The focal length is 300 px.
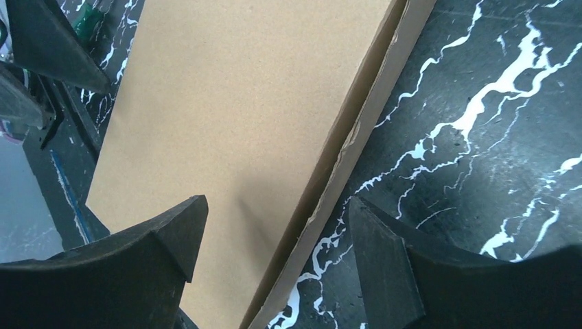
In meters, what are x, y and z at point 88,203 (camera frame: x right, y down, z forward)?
(-0.173, 0.030, 0.251)

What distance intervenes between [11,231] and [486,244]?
63.5 centimetres

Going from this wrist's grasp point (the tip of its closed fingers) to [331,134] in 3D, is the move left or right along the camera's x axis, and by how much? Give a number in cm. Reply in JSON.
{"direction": "right", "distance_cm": 2.7}

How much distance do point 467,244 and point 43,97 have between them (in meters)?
0.54

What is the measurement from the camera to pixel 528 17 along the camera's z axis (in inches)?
6.20

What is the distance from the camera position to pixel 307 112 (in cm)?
15.1

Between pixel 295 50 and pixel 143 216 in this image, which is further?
pixel 143 216

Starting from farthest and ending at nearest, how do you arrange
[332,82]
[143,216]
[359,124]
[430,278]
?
[143,216], [359,124], [332,82], [430,278]

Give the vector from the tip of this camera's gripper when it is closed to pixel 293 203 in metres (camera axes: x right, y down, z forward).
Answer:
(0.009, 0.001, 0.005)

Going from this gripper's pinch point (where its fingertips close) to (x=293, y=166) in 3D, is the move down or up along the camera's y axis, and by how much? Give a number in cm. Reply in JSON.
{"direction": "up", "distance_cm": 1.8}

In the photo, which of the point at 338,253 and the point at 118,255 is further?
the point at 338,253

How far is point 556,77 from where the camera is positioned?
0.15m

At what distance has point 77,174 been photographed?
38.5cm

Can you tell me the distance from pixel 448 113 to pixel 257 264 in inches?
5.57

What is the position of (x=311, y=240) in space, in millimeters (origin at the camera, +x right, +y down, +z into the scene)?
(13, 49, 197)

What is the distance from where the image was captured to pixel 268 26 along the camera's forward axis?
0.16m

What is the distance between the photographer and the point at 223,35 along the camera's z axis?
0.587ft

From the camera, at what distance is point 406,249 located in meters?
0.08

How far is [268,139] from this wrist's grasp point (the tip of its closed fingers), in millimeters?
36

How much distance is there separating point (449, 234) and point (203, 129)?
162 mm

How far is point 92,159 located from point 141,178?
210 millimetres

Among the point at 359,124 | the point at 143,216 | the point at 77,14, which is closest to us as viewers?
the point at 359,124

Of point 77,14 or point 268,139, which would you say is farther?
point 77,14

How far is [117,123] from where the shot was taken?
0.762 feet

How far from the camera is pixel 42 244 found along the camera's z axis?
41.9 cm

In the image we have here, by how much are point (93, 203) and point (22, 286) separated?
237 millimetres

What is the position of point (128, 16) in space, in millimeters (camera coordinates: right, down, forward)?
(-183, -171, 331)
